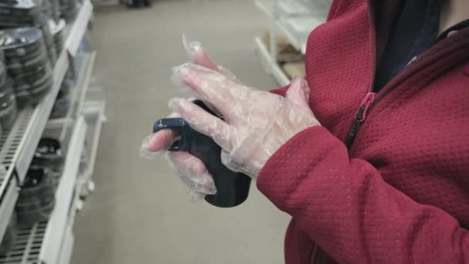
Which is closest to the camera between point 453,143 and point 349,52?
Point 453,143.

Which is closest to the camera between point 452,210 and the black mug at 210,159?
Point 452,210.

What is the depth value of point 375,107? A rough figure will do.
0.61 m.

